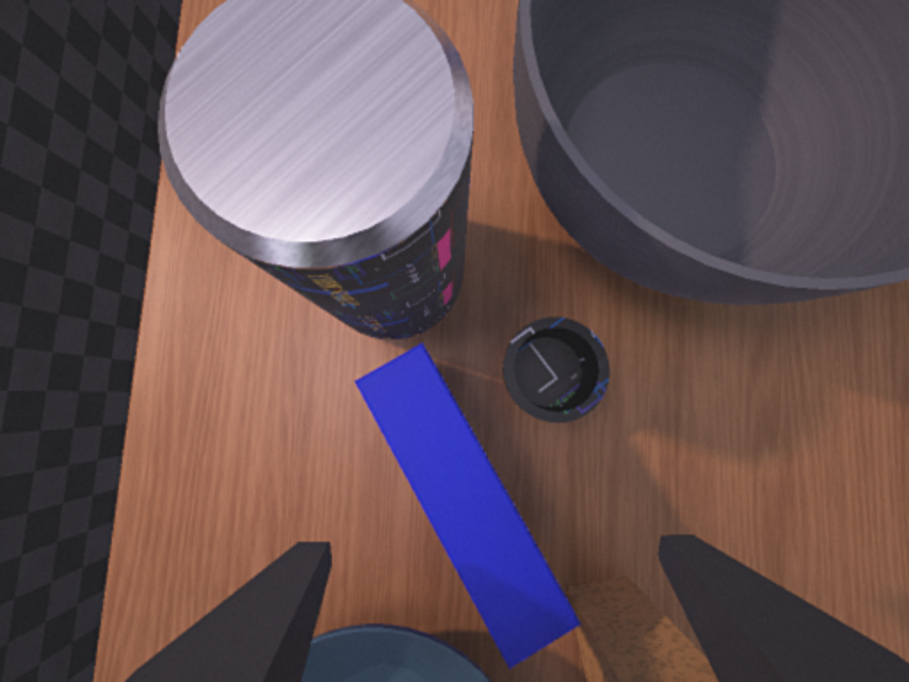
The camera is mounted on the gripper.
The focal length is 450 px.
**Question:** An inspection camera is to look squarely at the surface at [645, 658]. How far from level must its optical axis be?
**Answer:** Approximately 0 deg

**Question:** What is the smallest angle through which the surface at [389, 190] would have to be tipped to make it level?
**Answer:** Approximately 0 deg

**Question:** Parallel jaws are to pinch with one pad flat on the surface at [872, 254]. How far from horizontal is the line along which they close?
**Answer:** Approximately 12 deg

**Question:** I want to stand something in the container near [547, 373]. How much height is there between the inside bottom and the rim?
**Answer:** Approximately 2 cm

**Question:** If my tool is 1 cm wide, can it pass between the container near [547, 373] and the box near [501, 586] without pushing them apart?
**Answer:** Yep

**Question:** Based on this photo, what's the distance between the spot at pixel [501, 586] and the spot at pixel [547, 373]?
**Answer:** Approximately 10 cm

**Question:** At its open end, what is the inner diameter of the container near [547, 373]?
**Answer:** Approximately 3 cm

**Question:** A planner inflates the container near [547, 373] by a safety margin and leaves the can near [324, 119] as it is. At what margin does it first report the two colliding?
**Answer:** Approximately 3 cm

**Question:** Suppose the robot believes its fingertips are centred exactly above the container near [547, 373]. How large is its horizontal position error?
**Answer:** Approximately 6 cm

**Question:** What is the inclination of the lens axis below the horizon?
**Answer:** Approximately 83 deg

